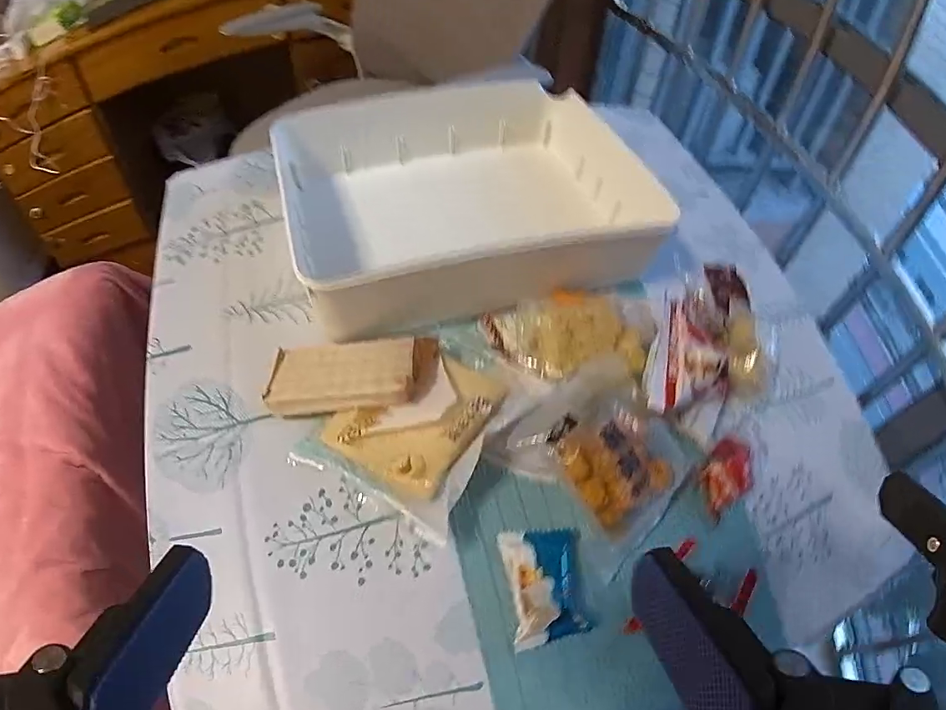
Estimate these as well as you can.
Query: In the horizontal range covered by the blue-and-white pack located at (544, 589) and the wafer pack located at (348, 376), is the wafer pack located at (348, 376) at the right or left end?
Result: left
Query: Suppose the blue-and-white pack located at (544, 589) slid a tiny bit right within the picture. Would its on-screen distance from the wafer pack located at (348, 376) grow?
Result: yes
